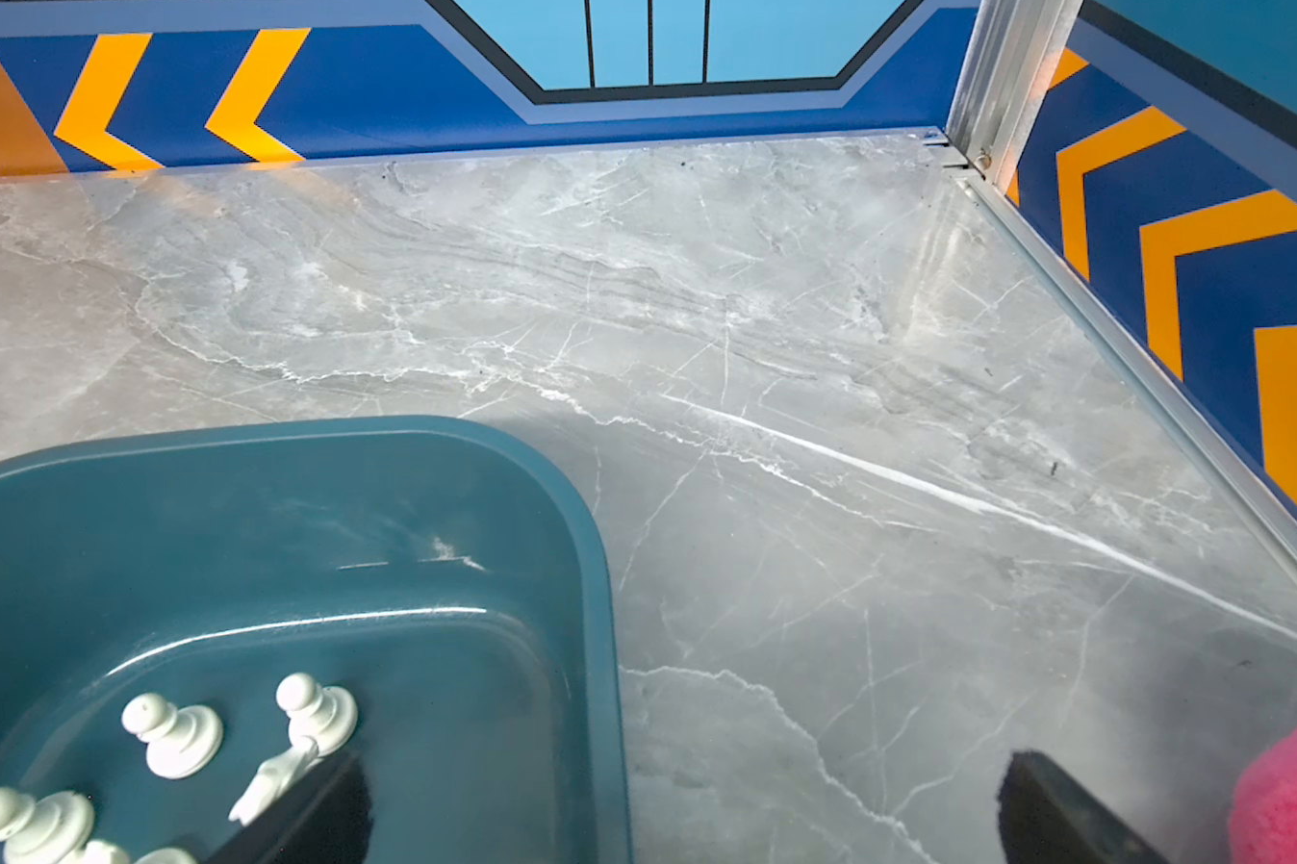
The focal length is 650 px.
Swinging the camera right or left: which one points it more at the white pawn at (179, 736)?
left
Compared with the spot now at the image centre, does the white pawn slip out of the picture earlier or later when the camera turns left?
later
